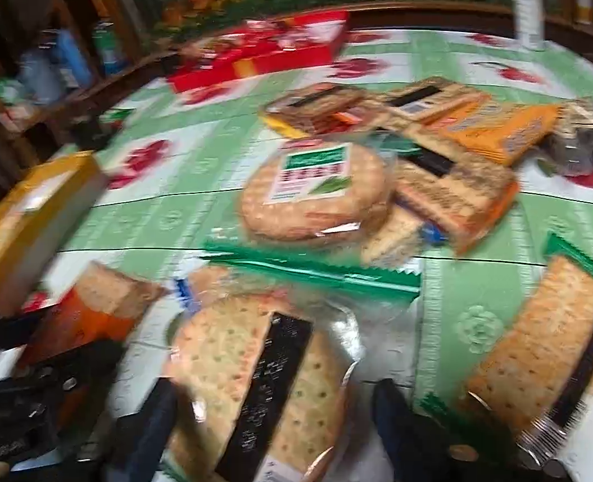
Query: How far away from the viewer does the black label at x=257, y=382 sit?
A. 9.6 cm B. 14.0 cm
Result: A.
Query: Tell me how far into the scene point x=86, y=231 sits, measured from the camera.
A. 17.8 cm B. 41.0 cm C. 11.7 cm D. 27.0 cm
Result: D.
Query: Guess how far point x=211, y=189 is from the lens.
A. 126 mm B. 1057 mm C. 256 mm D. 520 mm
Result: C.
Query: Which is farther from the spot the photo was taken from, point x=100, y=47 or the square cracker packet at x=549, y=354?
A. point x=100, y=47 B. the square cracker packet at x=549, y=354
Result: A.
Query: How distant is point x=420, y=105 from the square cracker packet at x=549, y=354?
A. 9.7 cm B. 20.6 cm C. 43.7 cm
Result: B.
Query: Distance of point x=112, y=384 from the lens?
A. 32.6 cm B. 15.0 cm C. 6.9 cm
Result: B.
